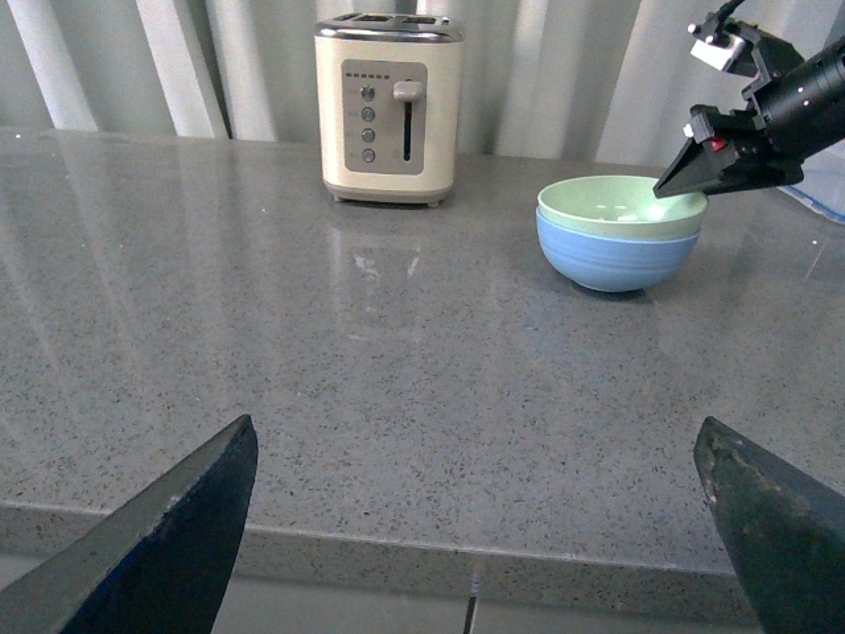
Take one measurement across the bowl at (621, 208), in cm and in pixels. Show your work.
Real size ≈ 12.6 cm
Opposite edges: (539, 201), (705, 212)
Size in pixels = √((705 − 539)² + (212 − 201)²) = 166 px
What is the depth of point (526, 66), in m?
0.730
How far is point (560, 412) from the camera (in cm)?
31.8
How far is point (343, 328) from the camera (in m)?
0.390
